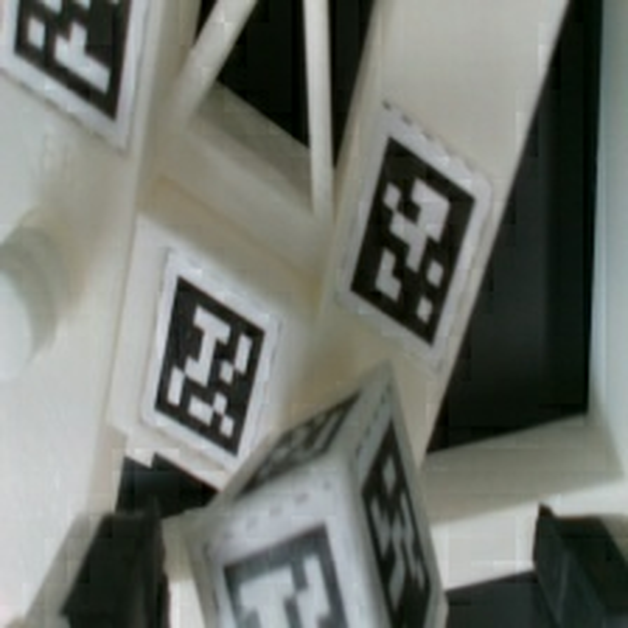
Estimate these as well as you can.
- For point (x=393, y=578) and point (x=604, y=343), whose distance to the camera is larger? Tell me briefly.
- Point (x=604, y=343), it's more distant.
- Determine the distance from point (x=522, y=514) to point (x=604, y=343). Tell me briefly.
- My estimate is 2.3in.
- Okay, point (x=520, y=130) versus point (x=522, y=514): which one's closer to the camera? Tell me briefly.
- Point (x=520, y=130) is the nearer one.
- Along the viewing direction, how far away is point (x=51, y=152)? Tell me briefly.
- Around 3.4in.
- For this image, determine the depth of point (x=335, y=253). Tell me briefly.
- Looks like 3.5in.
- Are the camera and point (x=335, y=292) separated by more than 7in?
- Nope
